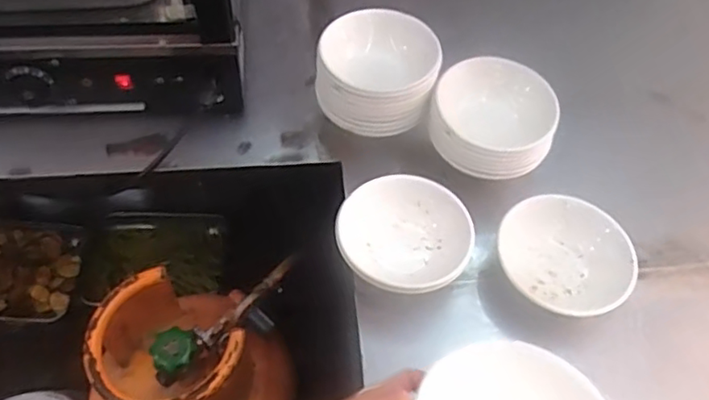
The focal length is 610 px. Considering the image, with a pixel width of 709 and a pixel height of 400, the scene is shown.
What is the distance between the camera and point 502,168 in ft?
2.377

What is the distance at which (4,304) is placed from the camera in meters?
1.098

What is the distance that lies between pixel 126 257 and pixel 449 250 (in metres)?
0.720

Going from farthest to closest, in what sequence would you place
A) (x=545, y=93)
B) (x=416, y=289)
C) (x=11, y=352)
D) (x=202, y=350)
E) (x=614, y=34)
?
1. (x=11, y=352)
2. (x=614, y=34)
3. (x=202, y=350)
4. (x=545, y=93)
5. (x=416, y=289)

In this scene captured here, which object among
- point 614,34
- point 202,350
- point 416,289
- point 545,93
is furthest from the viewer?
point 614,34

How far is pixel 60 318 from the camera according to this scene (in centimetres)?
109.1

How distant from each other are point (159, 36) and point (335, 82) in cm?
21.8

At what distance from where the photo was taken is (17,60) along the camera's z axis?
0.721 meters

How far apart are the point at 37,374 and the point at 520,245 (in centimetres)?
93.1

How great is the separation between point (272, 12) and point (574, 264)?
1.911ft

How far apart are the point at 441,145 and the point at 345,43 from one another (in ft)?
0.570

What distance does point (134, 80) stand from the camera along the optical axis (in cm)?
75.8

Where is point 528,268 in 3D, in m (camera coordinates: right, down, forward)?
(0.199, 0.079, 0.694)

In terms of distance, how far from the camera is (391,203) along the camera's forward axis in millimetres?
708

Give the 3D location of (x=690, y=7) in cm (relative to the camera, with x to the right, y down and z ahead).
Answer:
(53.6, -30.6, 96.9)

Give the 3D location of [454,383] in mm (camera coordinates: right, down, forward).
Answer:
(76, 140, 464)

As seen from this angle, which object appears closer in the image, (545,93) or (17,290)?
(545,93)

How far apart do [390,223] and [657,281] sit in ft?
1.051

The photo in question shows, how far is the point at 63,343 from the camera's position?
3.663 ft

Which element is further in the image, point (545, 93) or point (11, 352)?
point (11, 352)

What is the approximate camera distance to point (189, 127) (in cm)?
80.3

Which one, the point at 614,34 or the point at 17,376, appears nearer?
the point at 614,34

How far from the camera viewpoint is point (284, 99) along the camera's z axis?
2.736ft
